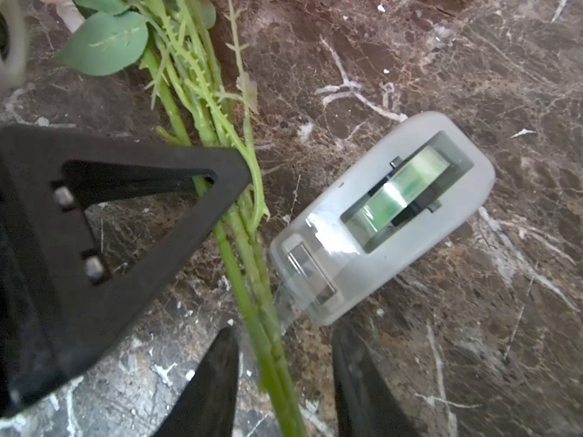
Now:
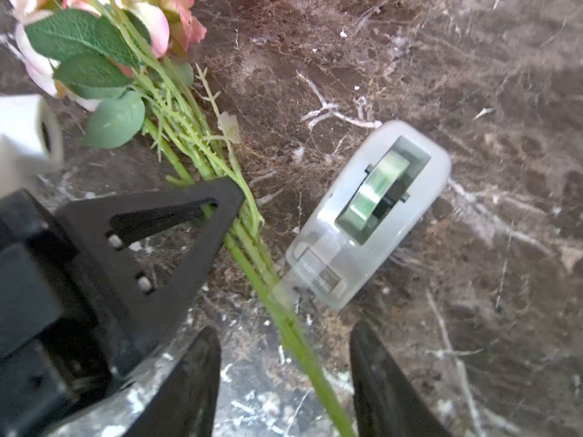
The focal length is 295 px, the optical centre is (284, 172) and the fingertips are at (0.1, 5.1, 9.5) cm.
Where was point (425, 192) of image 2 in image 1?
[460, 205]
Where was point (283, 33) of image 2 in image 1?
out of view
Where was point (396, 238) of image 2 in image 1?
[414, 254]
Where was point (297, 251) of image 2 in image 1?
[286, 245]
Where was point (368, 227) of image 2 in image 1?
[380, 233]
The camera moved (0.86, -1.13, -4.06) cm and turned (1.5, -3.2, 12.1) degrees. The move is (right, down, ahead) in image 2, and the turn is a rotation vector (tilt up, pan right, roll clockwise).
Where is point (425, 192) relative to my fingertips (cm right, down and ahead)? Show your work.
In image 1: (460, 205)
Lens distortion: small
With the camera's turn undone = (460, 205) rotated by (-1.5, 3.2, -12.1) degrees = (487, 173)
Disparity in x = 487 − 425 = 62 px
Pixels from centre = 487 − 284 = 203 px
Depth = (focal length × move right − pixels from centre × move ahead) / disparity = (295 × 0.86 − 203 × (-4.06)) / 62 = (253.7 − (-824.18)) / 62 = 1077.88 / 62 = 17.4 cm
Right of the camera = (x − centre x) × depth / focal length = (425 − 284) × 17.4 / 295 = 8.3 cm
Down from the camera = (y − centre y) × depth / focal length = (192 − 172) × 17.4 / 295 = 1.2 cm
Offset = (right, down, depth) − fingertips = (8.3, 1.2, 17.4) − (0.1, 5.1, 9.5) = (8.2, -3.9, 7.9) cm
Between the fingers? no
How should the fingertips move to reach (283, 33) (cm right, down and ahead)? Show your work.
In image 1: out of view, so can't triangulate
Depth ≈ 28.8 cm
Right of the camera ≈ -0.1 cm
Down from the camera ≈ -12.7 cm
Offset = (right, down, depth) − fingertips = (-0.1, -12.7, 28.8) − (0.1, 5.1, 9.5) = (-0.2, -17.8, 19.3) cm
Between the fingers? no
